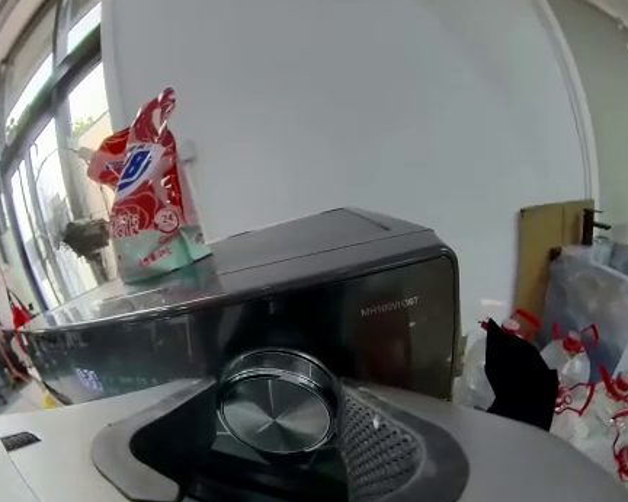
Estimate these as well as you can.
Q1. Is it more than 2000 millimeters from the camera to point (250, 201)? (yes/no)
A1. No

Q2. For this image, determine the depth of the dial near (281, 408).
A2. About 88 millimeters

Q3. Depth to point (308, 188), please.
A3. About 840 millimeters

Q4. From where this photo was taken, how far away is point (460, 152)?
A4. About 784 millimeters

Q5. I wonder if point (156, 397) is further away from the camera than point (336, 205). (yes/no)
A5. No

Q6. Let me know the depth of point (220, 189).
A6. About 849 millimeters

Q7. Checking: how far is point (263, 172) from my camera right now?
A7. About 830 millimeters

